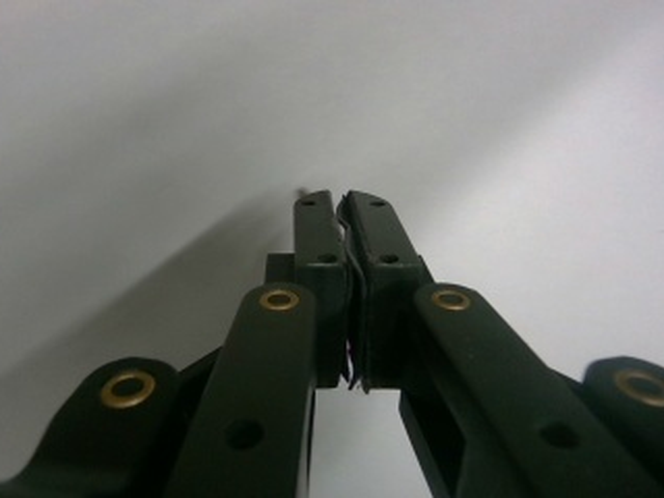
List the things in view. A black gripper with brass-coloured rings and a plain pale surface.
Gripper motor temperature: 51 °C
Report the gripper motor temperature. The gripper motor temperature is 51 °C.
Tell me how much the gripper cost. Can't tell its price from the photo.
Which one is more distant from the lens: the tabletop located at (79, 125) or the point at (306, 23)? The point at (306, 23).
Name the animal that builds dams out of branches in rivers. The beaver.
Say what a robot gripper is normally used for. It is normally used for grasping, holding and moving objects.
